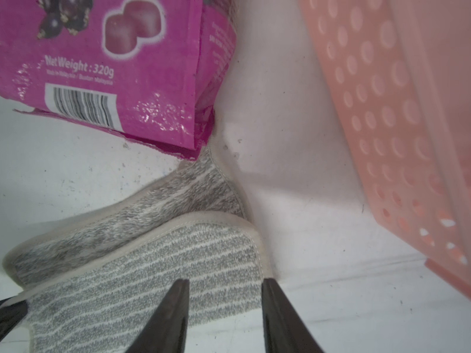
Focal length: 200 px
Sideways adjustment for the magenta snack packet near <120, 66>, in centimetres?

Left 5.9 cm

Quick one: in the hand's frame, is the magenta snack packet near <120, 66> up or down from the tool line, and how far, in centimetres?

Up 9.0 cm

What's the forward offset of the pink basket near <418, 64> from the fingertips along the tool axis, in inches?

Roughly 0.5 in

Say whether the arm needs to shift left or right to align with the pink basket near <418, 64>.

Right

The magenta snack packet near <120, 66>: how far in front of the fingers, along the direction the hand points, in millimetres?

Roughly 57 mm

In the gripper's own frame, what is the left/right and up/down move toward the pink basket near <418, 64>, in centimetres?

Right 6.2 cm; up 9.0 cm

